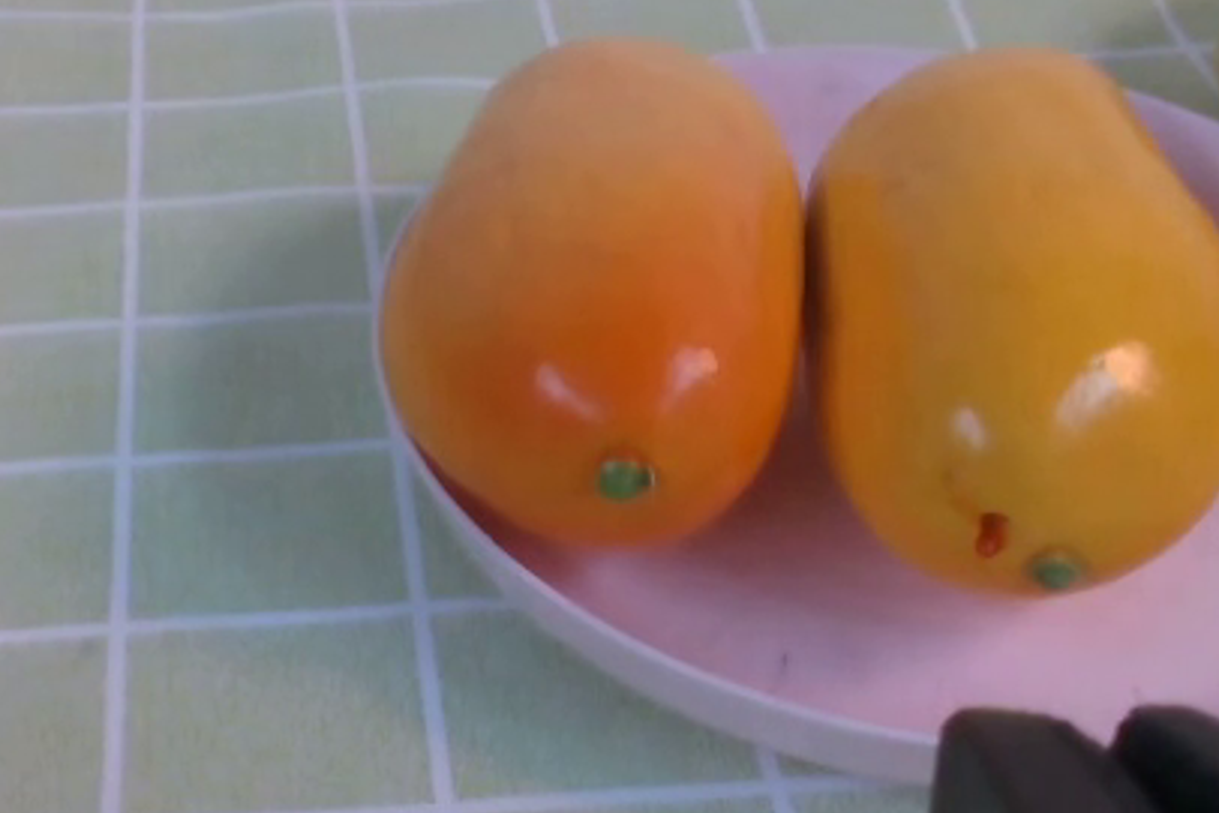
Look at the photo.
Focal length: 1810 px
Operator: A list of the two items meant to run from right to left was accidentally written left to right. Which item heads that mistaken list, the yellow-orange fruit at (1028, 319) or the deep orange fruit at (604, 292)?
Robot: The deep orange fruit.
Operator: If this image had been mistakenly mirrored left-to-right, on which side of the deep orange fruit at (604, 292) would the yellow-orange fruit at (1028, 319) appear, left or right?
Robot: Left.
